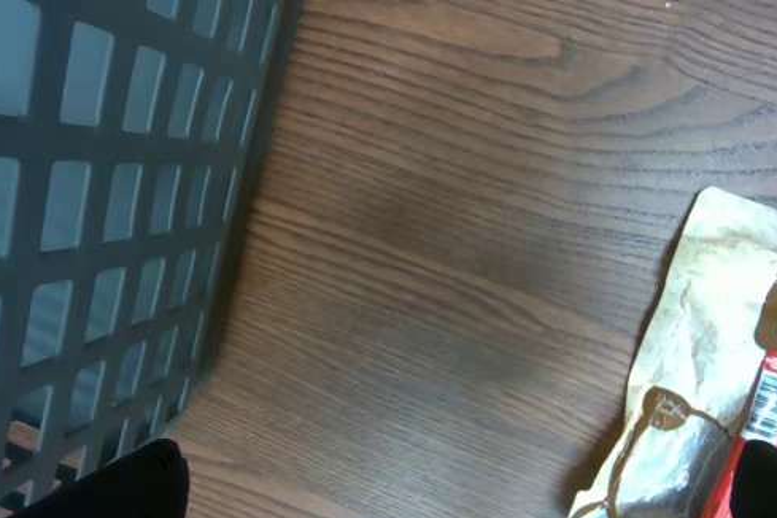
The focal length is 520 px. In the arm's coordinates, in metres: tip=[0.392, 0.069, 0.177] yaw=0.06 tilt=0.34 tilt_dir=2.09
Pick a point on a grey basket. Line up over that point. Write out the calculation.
Grey basket: pixel (105, 92)
Going straight down, the gripper lands at: (502, 301)
Gap right in the picture: about -0.102 m
Gap up in the picture: about 0.077 m
Picture right, in the arm's axes = (cos(yaw), sin(yaw)) = (cos(0.06), sin(0.06)) = (0.998, 0.060)
Picture up, in the arm's axes = (-sin(yaw), cos(yaw)) = (-0.060, 0.998)
Move = gap right * picture right + gap up * picture up = -0.102 * (0.998, 0.060) + 0.077 * (-0.060, 0.998) = (-0.106, 0.071) m
New position = tip + move = (0.392, 0.069) + (-0.106, 0.071) = (0.286, 0.140) m
Length of the move = sqrt((-0.106)^2 + 0.071^2) = 0.128 m
Lined up before the move (within 0.02 m)? 0.128 >= 0.02, so no
